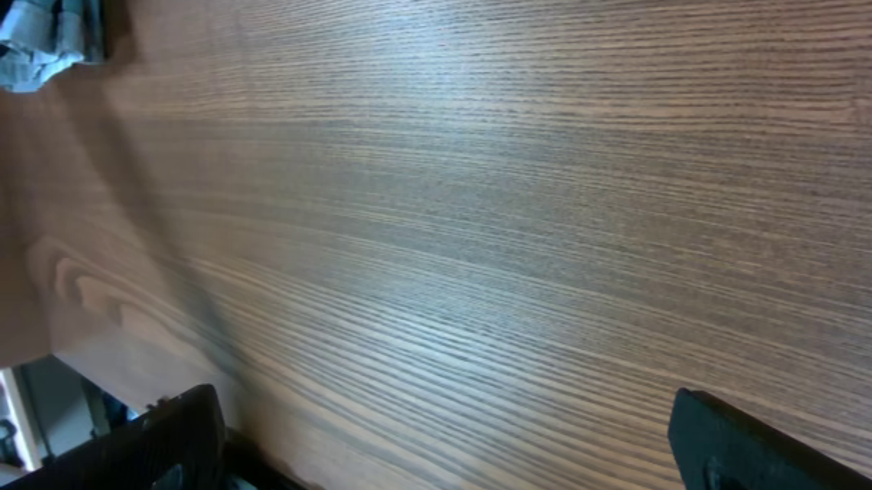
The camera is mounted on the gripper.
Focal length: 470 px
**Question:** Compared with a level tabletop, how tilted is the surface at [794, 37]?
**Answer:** ~0 degrees

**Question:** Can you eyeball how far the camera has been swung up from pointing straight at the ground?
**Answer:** ~38 degrees

